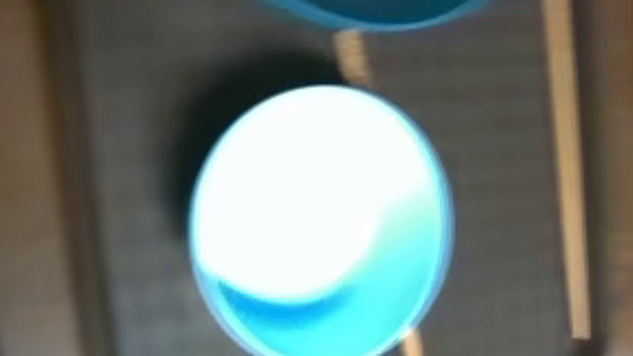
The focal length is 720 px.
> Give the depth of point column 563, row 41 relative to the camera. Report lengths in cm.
44.0
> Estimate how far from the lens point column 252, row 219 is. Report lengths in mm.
338
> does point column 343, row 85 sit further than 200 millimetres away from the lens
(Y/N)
Y
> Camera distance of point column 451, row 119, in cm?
40.2
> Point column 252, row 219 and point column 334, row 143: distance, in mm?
52
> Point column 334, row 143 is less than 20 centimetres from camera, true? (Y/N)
N
